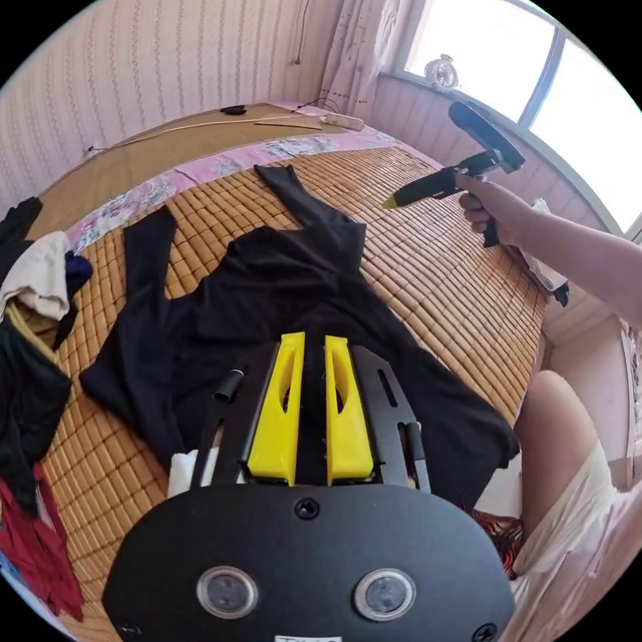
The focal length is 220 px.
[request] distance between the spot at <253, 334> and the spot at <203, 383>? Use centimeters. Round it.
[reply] 9 cm.
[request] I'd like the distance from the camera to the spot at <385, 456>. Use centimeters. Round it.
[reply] 6 cm.
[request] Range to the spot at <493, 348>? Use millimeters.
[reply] 378 mm.
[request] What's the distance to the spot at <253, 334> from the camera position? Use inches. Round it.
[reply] 12 in.
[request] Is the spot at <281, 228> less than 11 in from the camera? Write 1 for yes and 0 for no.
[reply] 0
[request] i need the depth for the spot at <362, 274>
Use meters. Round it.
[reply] 0.39 m.
